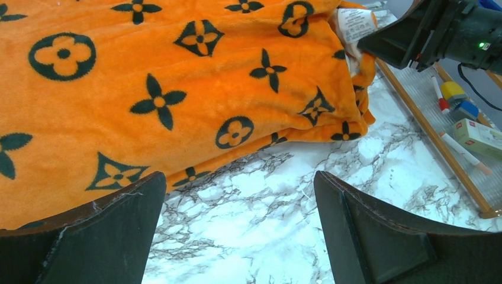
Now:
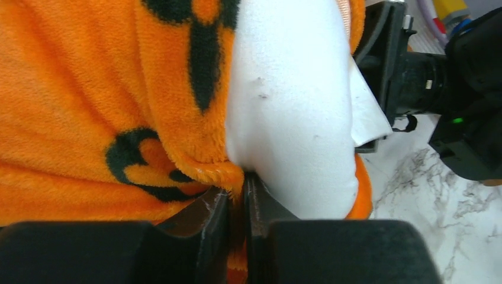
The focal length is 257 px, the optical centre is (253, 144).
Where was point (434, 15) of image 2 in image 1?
[440, 95]
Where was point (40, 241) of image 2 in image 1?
on the gripper
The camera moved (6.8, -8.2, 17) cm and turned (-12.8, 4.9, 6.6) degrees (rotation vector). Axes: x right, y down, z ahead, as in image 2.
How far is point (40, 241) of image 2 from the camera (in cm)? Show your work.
In image 1: it moves with the camera, so can't triangulate
Depth: about 3.2 cm
